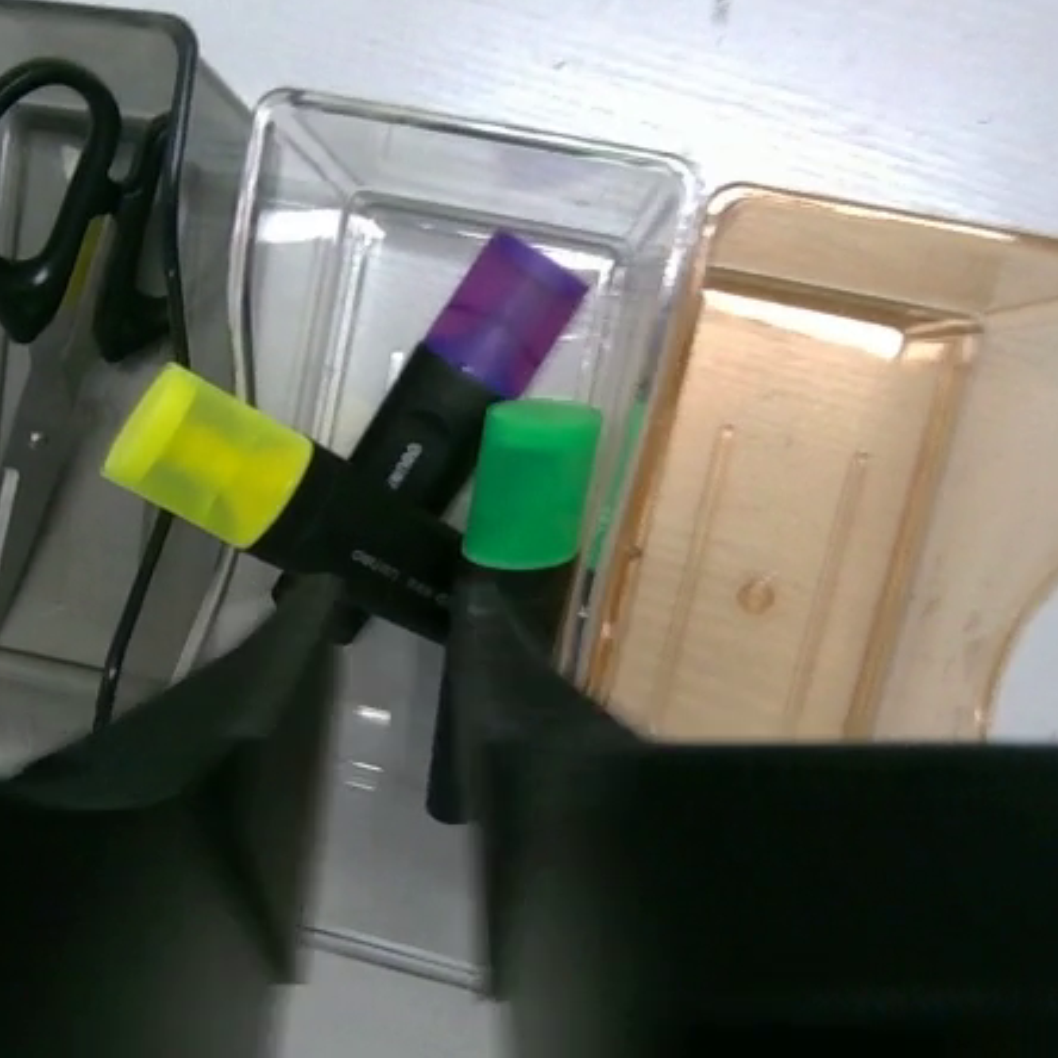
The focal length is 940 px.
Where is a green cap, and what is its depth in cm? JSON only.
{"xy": [539, 444], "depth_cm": 18.6}
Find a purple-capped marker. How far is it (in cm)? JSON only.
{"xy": [513, 306], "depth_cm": 21.2}
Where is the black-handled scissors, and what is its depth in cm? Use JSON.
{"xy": [70, 301], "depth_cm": 21.5}
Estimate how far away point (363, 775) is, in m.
0.248
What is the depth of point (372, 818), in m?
0.249
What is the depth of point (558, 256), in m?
0.225
